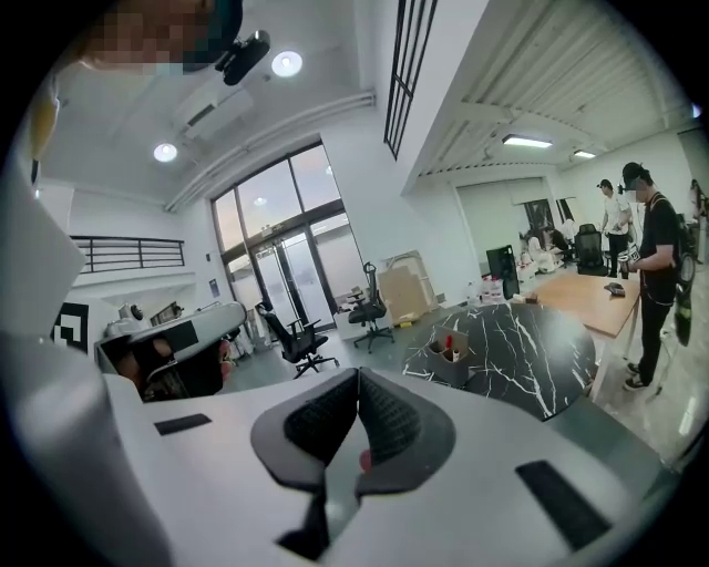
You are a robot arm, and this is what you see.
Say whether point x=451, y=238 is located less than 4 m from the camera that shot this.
Yes.
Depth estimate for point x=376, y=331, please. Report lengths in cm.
269.1 cm.
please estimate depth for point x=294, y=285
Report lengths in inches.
151.9 in.
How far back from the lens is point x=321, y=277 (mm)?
3777 mm.
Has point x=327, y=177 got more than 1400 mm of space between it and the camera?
Yes.
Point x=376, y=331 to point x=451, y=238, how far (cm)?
251.2 cm.
